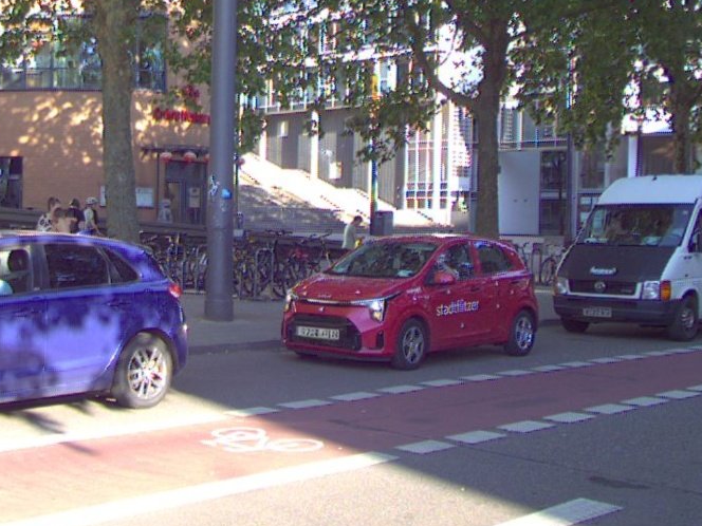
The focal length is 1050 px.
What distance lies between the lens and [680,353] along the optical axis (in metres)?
14.3

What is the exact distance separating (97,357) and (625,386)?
5380 mm

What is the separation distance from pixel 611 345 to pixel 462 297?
295 centimetres

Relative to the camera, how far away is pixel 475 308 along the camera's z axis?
12.9m

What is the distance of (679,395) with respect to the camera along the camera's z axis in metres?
10.7

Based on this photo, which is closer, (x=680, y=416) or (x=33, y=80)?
(x=680, y=416)

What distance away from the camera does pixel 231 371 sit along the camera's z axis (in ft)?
36.1

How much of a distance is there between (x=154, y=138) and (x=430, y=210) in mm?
32961

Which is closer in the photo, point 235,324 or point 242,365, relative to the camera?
point 242,365

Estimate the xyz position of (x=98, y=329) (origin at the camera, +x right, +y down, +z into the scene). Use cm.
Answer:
(-204, 52, 832)

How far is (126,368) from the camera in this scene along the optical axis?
858cm

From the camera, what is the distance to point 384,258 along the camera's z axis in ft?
45.8

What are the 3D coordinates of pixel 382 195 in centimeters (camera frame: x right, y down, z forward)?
(195, -460, 7717)

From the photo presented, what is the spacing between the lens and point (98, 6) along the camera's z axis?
59.2 feet

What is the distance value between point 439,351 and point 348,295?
2.00 metres

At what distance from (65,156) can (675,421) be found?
123 ft

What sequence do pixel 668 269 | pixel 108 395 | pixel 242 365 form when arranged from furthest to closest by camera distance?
pixel 668 269 → pixel 242 365 → pixel 108 395

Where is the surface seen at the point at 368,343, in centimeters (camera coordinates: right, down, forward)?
(14, 84, 1169)

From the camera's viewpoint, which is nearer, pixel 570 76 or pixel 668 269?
pixel 668 269

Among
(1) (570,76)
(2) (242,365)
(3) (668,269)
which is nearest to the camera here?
(2) (242,365)

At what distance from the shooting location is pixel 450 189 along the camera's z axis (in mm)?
74279

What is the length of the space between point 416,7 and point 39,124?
22893mm

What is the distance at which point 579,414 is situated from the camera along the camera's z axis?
30.4 feet
